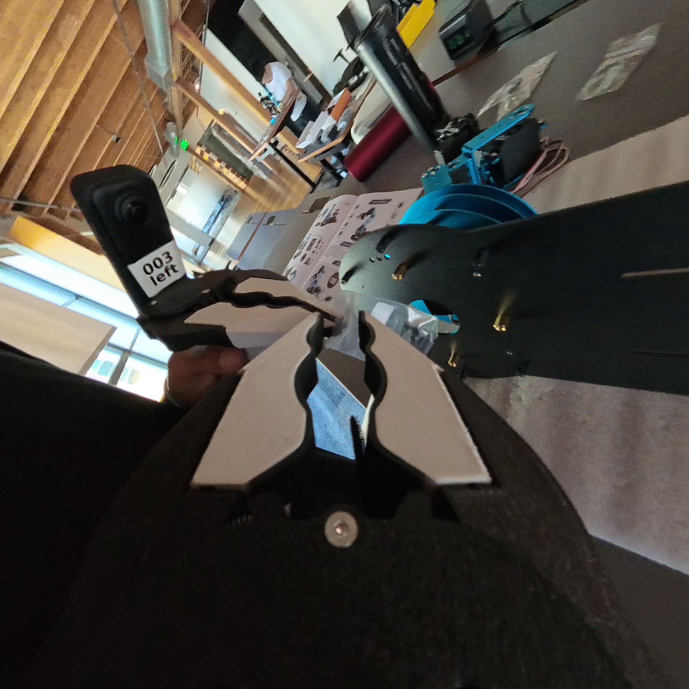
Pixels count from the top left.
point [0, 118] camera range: 2956 mm
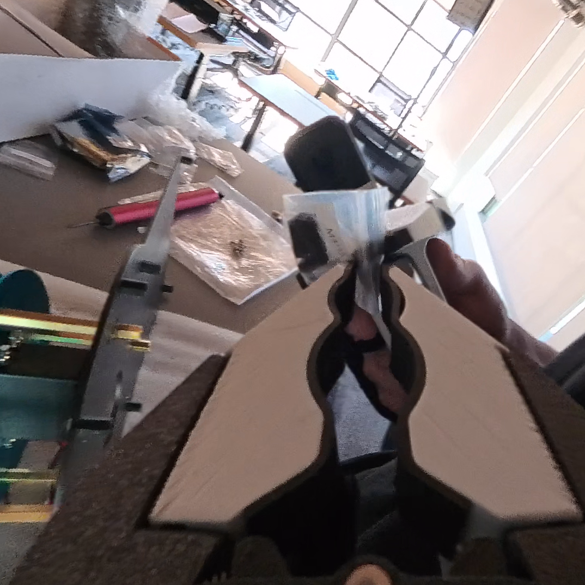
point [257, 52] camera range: 4001 mm
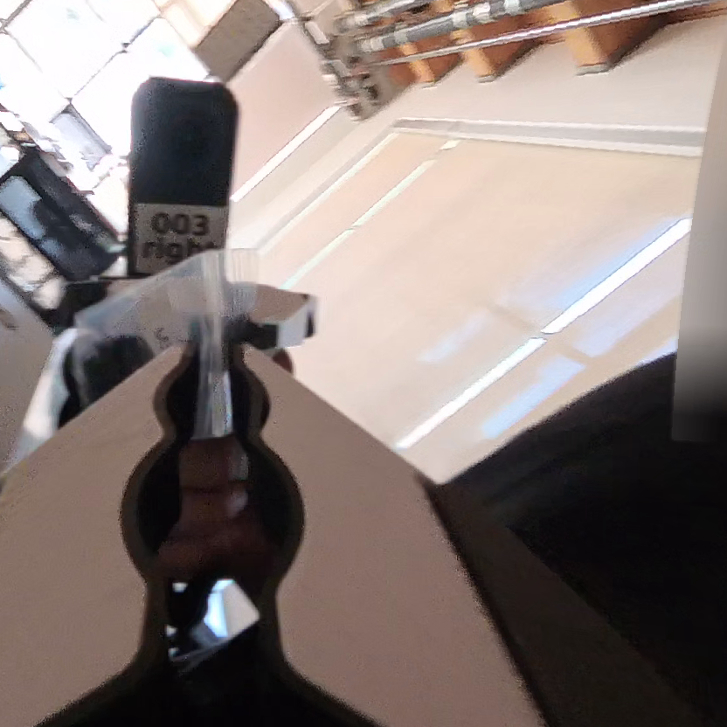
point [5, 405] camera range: 504 mm
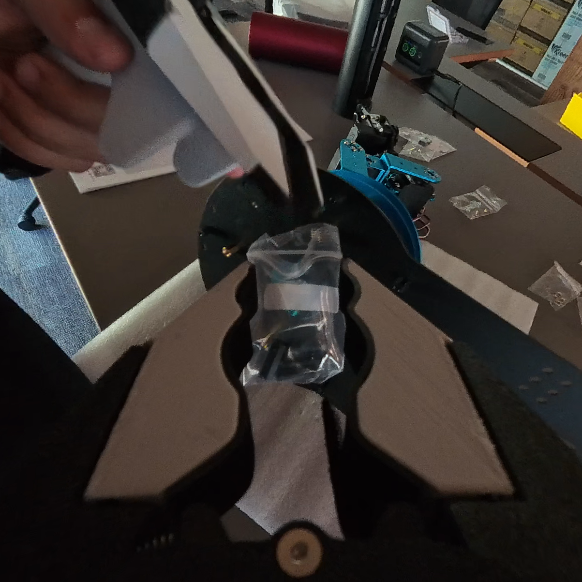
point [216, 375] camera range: 85 mm
